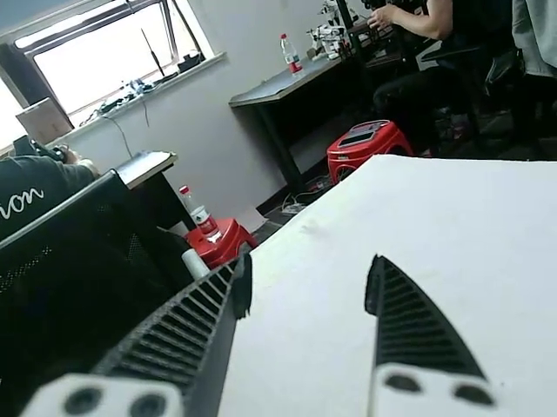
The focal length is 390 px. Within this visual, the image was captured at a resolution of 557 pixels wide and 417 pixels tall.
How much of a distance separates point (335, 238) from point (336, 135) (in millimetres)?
2188

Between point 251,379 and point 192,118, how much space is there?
213.7cm

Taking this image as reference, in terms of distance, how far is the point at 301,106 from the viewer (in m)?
2.472

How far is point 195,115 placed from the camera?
2.340 metres

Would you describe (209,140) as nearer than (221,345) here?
No

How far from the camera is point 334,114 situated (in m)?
2.585

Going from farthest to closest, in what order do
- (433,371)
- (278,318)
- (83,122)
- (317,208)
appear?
(83,122)
(317,208)
(278,318)
(433,371)

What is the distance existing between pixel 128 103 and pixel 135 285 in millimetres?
1776

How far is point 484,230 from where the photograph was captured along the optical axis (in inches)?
16.48

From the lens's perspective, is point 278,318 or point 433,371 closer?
point 433,371

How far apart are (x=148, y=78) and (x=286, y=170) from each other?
0.983m

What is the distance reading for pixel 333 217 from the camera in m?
0.599

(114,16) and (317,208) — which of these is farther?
(114,16)

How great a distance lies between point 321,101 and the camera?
2.520 m

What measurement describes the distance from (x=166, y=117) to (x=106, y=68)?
1.315 feet

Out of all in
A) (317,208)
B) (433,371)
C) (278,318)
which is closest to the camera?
(433,371)

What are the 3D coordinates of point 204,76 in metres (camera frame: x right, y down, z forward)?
(-0.482, -0.788, 2.329)

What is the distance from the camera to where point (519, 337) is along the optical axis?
0.296 metres

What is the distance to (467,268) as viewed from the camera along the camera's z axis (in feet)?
1.252

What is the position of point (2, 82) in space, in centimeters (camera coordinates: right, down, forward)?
(-137.5, -61.0, 188.8)

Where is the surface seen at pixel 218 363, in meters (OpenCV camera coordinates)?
(-0.017, 0.039, 0.100)

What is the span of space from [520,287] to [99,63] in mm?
2342

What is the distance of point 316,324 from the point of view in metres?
0.411
